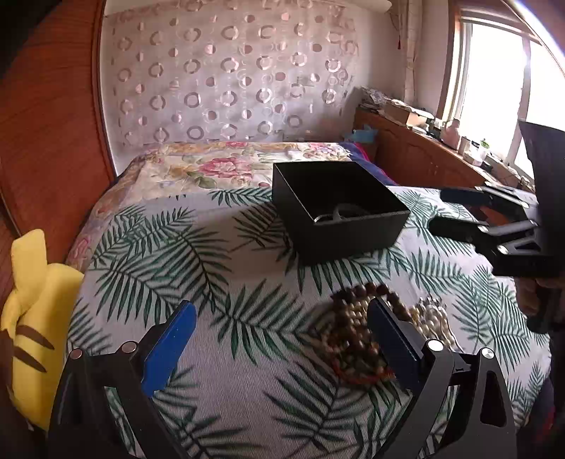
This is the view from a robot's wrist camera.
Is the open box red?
No, it's black.
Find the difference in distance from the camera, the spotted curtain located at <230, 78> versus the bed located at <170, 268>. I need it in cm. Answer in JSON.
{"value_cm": 124.2}
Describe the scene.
A black open box and a pile of beaded jewelry rest on a cloth with a leaf print in a bright room. Black gripper parts reach in from the bottom and the right, where a hand is partly visible. Behind are a patterned curtain, a window and a wooden cabinet with clutter on top.
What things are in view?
A black box, beaded jewelry, a leaf-print cloth, a flowered cloth, a yellow plush-like item, a curtain, a window, a cluttered wooden cabinet, a hand and black grippers.
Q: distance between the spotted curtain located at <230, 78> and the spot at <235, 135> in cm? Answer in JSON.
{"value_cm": 56.8}
